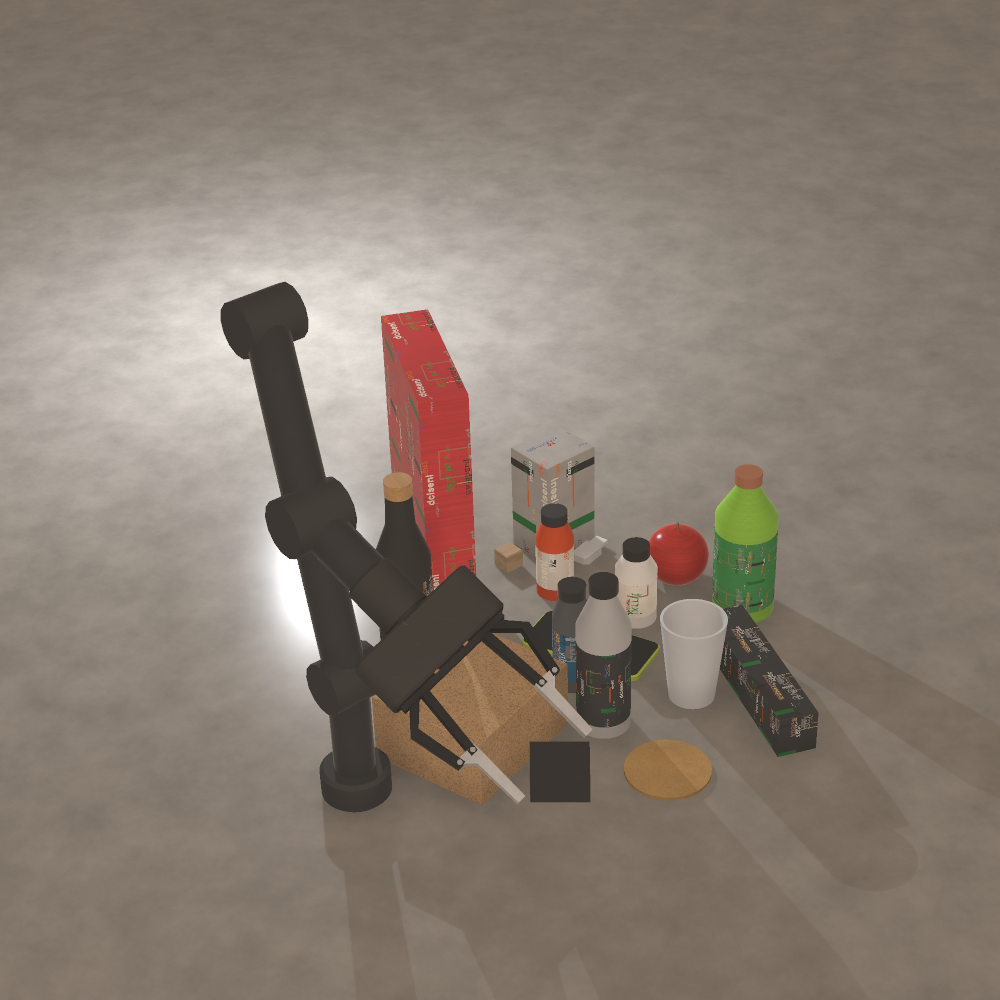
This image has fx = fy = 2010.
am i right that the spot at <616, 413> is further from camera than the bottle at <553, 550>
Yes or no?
Yes
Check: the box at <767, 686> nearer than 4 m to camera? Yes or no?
Yes
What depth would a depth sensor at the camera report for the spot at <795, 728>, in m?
2.03 m
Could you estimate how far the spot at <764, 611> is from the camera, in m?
2.23 m
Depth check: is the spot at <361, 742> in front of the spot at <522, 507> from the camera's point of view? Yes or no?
Yes
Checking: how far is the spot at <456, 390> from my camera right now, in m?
2.09 m
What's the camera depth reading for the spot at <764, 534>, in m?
2.17 m
